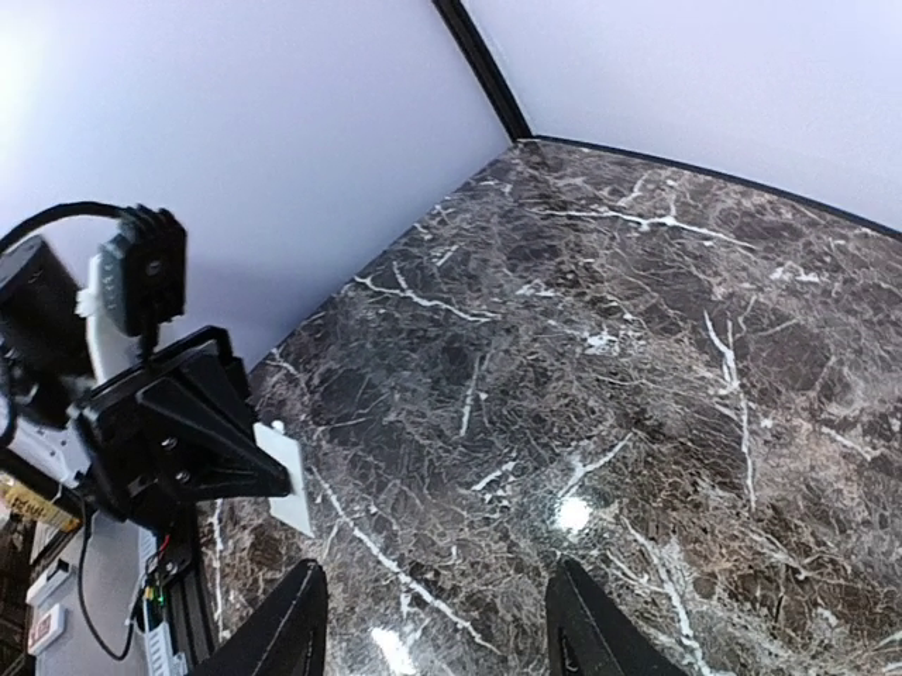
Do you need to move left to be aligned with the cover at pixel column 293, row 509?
Yes

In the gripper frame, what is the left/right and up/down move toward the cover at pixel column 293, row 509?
The gripper should go 6.2 cm left and 6.1 cm down.

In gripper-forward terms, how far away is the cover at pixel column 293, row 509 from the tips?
About 7.9 cm, forward only.

